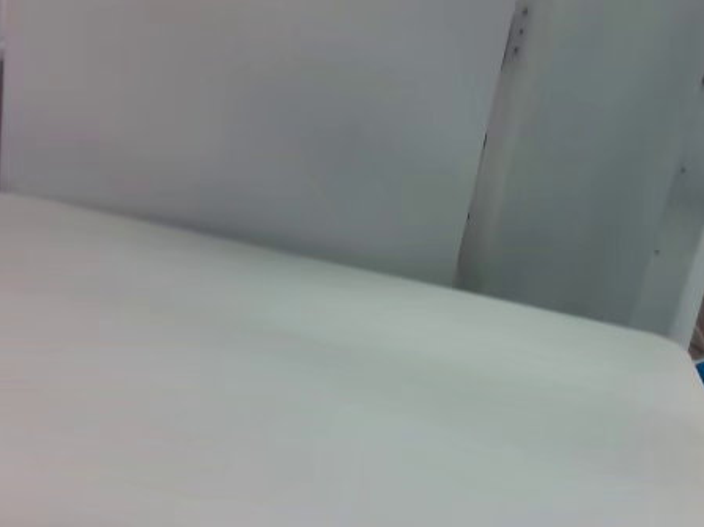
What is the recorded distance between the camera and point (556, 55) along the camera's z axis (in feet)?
2.452

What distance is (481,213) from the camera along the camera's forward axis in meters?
0.791

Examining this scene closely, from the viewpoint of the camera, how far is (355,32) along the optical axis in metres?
0.748

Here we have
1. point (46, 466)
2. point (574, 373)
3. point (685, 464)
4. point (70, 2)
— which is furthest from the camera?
point (70, 2)

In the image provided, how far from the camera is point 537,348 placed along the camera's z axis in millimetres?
676

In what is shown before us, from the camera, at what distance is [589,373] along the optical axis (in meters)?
0.652

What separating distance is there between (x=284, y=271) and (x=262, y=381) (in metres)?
0.190

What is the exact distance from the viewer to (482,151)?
0.774 metres

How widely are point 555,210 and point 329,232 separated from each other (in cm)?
18.6

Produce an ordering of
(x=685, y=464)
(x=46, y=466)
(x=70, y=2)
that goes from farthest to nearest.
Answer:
(x=70, y=2)
(x=685, y=464)
(x=46, y=466)

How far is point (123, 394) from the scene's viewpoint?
51.9cm

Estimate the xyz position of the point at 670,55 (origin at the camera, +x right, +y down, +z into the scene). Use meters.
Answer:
(0.245, -0.160, 0.744)

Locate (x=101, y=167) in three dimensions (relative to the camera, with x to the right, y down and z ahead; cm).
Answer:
(-20.2, -7.7, 79.2)

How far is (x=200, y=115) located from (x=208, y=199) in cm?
6.8

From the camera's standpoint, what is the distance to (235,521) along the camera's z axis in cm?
42.7

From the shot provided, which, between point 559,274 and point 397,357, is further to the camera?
point 559,274

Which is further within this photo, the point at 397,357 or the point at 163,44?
the point at 163,44

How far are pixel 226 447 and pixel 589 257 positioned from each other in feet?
1.368

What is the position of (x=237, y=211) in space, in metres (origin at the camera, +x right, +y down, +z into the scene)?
(-0.094, -0.043, 0.797)

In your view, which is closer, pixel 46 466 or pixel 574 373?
pixel 46 466

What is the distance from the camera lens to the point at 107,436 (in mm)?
477

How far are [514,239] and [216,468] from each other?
15.81 inches

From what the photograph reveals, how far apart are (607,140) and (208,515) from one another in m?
0.478
